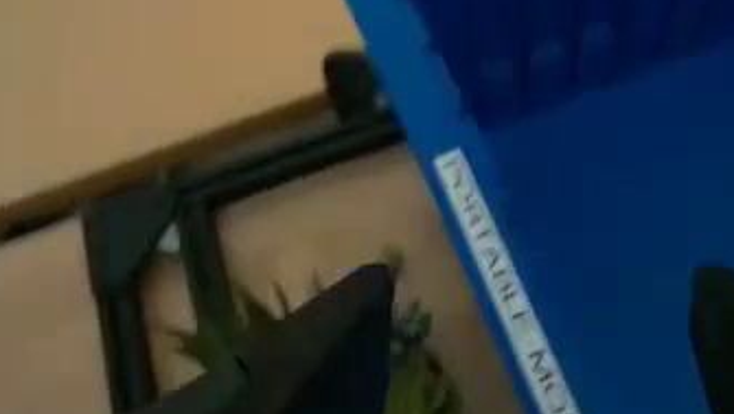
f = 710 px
Tell me which of the spot at pixel (445, 246) and the spot at pixel (279, 62) is more distant from the lens. spot at pixel (279, 62)
Tell me which of the spot at pixel (500, 296) and the spot at pixel (358, 106) is more distant from the lens. spot at pixel (358, 106)
Tell me which of the spot at pixel (152, 121) and the spot at pixel (621, 202) is more distant from the lens. spot at pixel (152, 121)
Depth reading at the spot at pixel (303, 101) (centimeters)? Leave out the unit. 52.5
